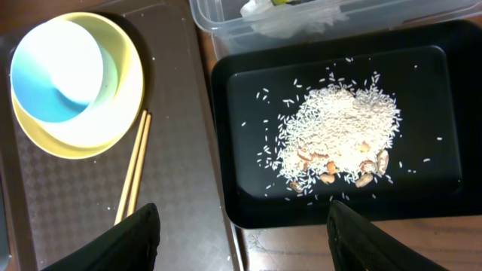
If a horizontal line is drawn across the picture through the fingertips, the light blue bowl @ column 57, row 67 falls above it.
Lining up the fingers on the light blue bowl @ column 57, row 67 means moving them 24.3 centimetres left and 1.9 centimetres up.
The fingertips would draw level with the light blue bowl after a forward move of 25.7 centimetres.
